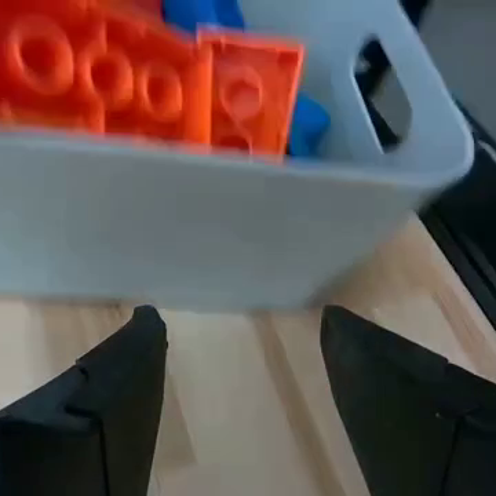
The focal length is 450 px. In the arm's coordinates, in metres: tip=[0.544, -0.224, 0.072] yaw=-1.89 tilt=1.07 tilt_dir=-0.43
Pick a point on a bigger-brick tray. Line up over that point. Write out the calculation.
Bigger-brick tray: at (102, 207)
Going straight down, the gripper lands at: (204, 405)
Offset right in the image ≈ -0.037 m
Offset up in the image ≈ 0.023 m
Image right, in the arm's axes = (cos(yaw), sin(yaw)) = (cos(-1.89), sin(-1.89)) = (-0.314, -0.949)
Image up, in the arm's axes = (-sin(yaw), cos(yaw)) = (0.949, -0.314)
Move = offset right · image right + offset up · image up = -0.037 · (-0.314, -0.949) + 0.023 · (0.949, -0.314) = (0.033, 0.028) m
Goal = tip + move = (0.544, -0.224) + (0.033, 0.028) = (0.577, -0.196) m
Distance to move = √(0.033² + 0.028²) = 0.043 m
Lined up to begin with (within 0.02 m)? 0.043 ≥ 0.02, so no
